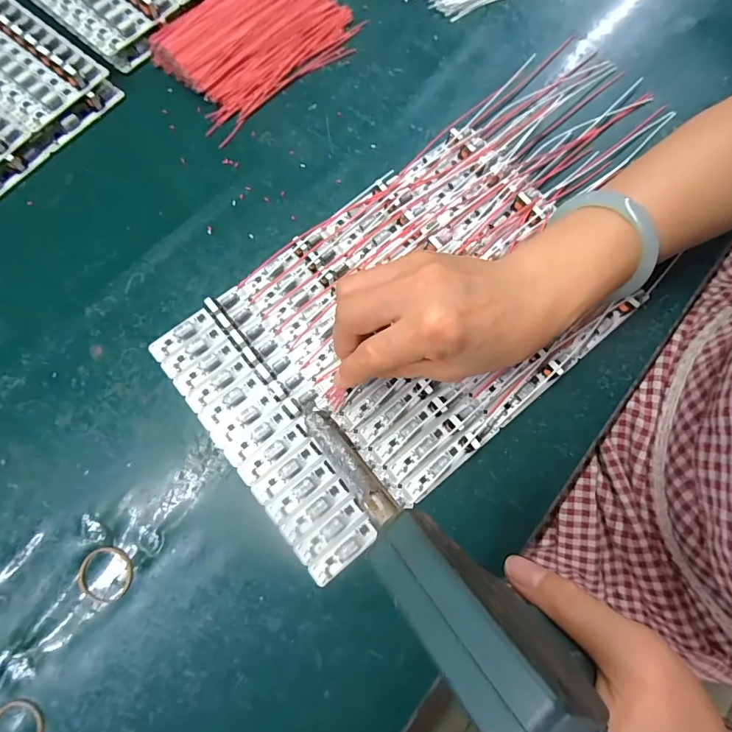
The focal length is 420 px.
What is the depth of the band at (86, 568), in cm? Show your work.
Endpoints: (105, 546), (105, 604)
Physical size ≈ 3.4 cm
Apparent size = 604 − 546 = 58 px
Depth = focal length × physical size ÷ apparent size = 420 × 3.4 ÷ 58 = 24.6 cm
